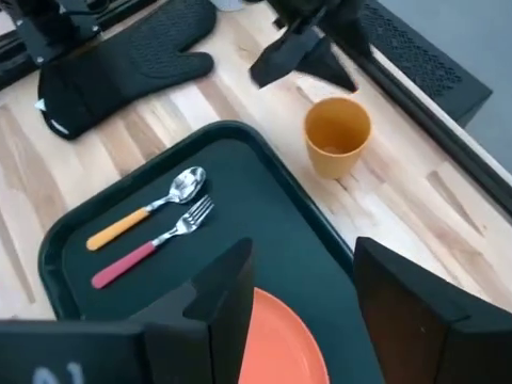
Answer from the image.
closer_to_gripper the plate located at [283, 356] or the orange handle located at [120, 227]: plate
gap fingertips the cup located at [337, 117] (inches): 14.8
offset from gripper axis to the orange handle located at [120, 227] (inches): left 9.0, down 6.3
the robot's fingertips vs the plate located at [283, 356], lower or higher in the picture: higher
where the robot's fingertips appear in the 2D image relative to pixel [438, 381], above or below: above
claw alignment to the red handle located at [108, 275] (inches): left 9.3, down 8.4
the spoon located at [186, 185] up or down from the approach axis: down
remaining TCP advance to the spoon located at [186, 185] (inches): 15.0
